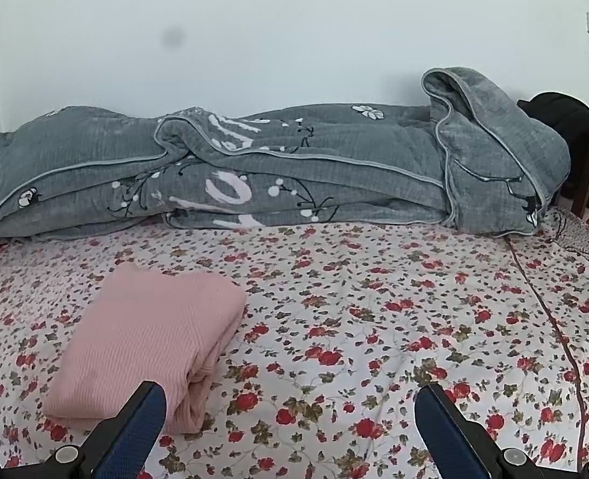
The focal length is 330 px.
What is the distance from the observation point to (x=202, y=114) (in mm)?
771

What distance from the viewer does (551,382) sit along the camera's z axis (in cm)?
26.9

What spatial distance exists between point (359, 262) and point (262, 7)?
769 millimetres

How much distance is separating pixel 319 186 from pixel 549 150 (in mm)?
511

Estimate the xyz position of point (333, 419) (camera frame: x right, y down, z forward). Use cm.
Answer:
(3.8, 16.6, 27.7)

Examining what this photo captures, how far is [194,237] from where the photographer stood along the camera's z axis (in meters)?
0.658

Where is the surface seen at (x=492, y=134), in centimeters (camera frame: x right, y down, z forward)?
(40.2, -23.2, 57.8)

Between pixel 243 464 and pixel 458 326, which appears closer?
pixel 243 464

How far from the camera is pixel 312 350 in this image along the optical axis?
353mm

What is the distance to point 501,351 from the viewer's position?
1.070 ft

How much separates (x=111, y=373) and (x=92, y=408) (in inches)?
1.61

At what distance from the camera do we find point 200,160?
69.1 cm

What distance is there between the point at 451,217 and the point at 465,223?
0.111ft

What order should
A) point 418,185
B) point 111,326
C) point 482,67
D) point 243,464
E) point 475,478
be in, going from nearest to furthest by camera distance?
1. point 475,478
2. point 243,464
3. point 111,326
4. point 418,185
5. point 482,67

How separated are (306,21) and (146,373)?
92.7cm

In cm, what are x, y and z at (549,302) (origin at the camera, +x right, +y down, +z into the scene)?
(41.1, 8.1, 41.8)

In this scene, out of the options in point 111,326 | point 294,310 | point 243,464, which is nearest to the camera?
point 243,464

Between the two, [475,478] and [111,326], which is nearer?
[475,478]

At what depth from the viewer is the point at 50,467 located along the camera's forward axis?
5.3 centimetres

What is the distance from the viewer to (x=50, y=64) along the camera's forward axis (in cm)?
81.6

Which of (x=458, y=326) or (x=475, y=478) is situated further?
(x=458, y=326)

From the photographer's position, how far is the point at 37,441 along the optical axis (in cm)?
24.7

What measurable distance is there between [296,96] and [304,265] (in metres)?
0.578
